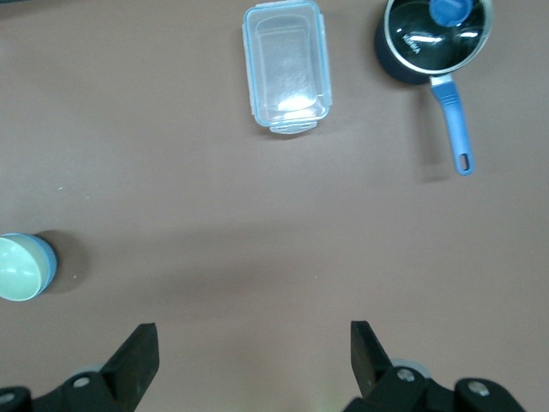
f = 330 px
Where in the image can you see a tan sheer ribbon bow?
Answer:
no tan sheer ribbon bow visible
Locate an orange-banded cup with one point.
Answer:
not in view
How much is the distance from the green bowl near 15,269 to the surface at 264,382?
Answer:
549 millimetres
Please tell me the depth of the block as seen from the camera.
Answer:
not visible
